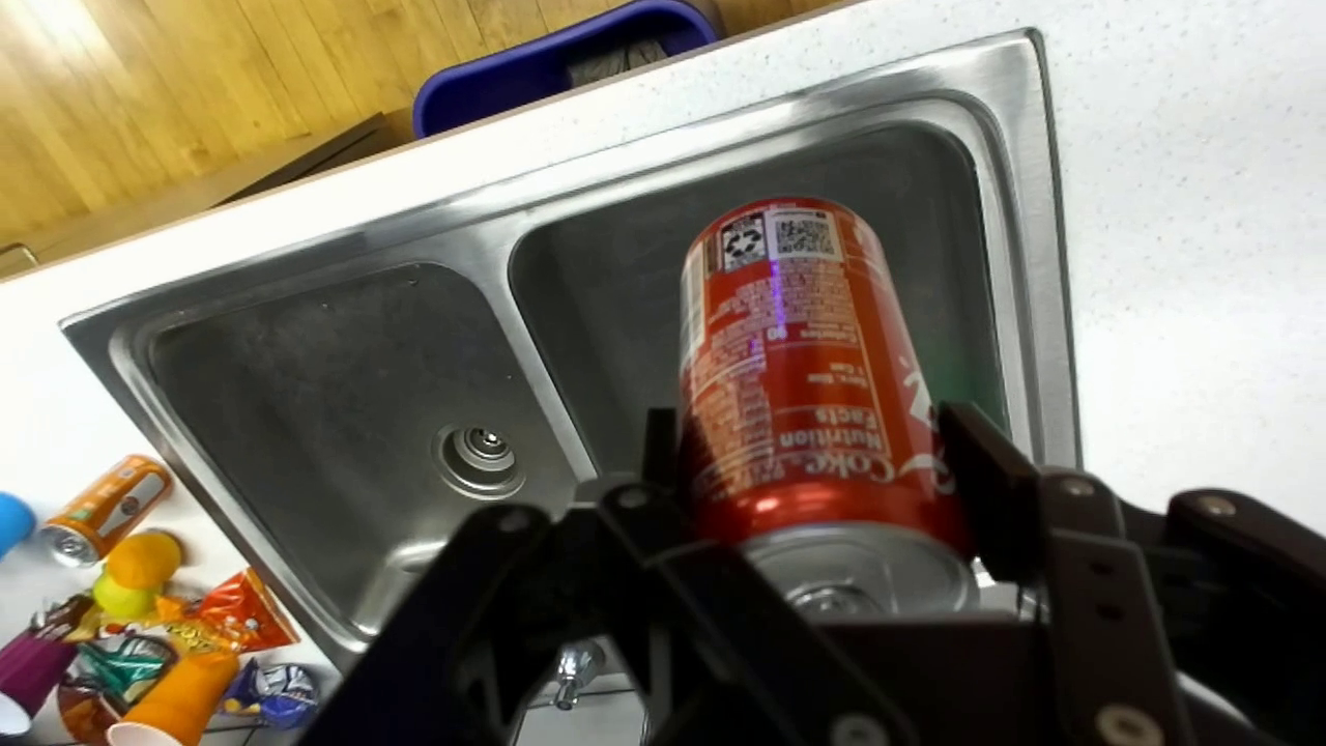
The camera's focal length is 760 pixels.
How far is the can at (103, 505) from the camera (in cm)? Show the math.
True size ≈ 5.7 cm
Edge pixels: (88, 487), (127, 534)
Apparent size = √((127 − 88)² + (534 − 487)²) = 61 px
Distance = focal length × true size ÷ apparent size = 760 × 5.7 ÷ 61 = 71.0 cm
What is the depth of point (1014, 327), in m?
0.527
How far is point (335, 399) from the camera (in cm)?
85.1
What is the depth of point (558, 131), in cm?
52.3
